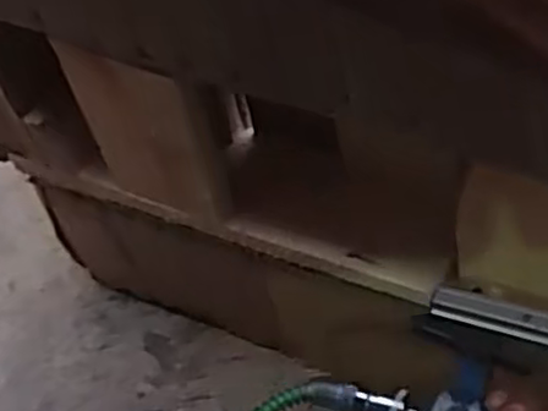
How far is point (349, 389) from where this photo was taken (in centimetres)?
44.4

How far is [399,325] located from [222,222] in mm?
152

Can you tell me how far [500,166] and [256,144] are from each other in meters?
0.307

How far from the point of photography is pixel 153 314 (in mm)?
793

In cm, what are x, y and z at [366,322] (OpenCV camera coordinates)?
(6.9, 8.7, 60.2)

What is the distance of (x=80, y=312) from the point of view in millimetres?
808

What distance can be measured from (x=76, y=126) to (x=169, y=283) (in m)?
0.186

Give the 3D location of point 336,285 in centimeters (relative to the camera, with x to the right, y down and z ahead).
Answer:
(4.7, 5.9, 60.1)

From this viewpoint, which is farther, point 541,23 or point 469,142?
point 469,142

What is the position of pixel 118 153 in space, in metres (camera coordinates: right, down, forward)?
(-0.108, -0.036, 0.630)

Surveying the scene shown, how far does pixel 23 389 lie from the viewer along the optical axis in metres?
0.765

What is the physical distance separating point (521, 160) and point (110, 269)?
1.625 ft

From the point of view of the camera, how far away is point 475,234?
1.551ft

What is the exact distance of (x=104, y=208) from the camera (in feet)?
2.320

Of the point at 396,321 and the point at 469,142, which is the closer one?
the point at 469,142

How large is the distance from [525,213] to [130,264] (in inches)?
17.43

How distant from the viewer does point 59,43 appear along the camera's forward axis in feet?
1.805

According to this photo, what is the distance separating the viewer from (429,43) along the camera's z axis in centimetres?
27.5

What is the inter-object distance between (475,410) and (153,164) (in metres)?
0.312

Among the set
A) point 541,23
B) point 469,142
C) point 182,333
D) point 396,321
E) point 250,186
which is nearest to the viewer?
point 541,23

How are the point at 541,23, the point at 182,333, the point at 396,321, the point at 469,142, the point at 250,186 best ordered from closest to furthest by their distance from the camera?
the point at 541,23 → the point at 469,142 → the point at 396,321 → the point at 250,186 → the point at 182,333

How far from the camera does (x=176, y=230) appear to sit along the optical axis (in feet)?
2.190
